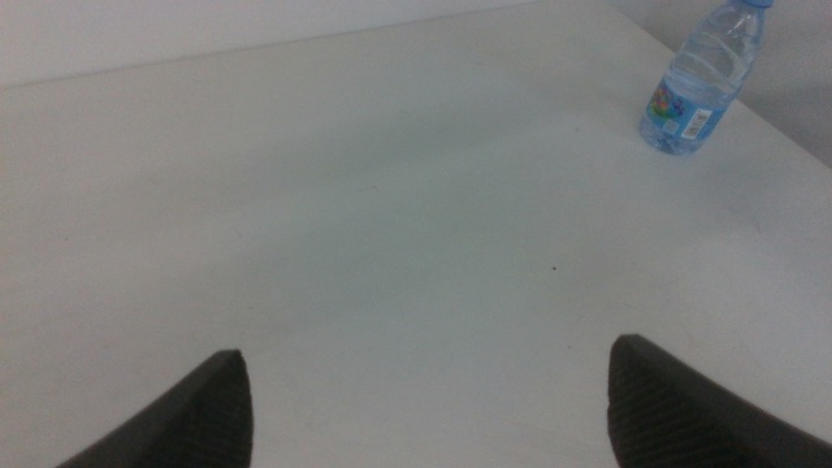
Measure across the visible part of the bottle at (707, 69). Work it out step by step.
Actual span: about 6.0 cm
Endpoints: (679, 50), (738, 90)
Apparent span = sqrt((738 - 679)^2 + (90 - 50)^2) = 71 px
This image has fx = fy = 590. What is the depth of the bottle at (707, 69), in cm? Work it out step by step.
Depth = focal length * actual span / apparent span = 590 * 6.0 / 71 = 49.9 cm
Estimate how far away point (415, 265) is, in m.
0.456
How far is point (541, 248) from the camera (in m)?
0.488
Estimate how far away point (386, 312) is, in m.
0.420
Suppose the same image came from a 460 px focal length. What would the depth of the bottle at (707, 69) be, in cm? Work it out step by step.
Depth = focal length * actual span / apparent span = 460 * 6.0 / 71 = 38.9 cm
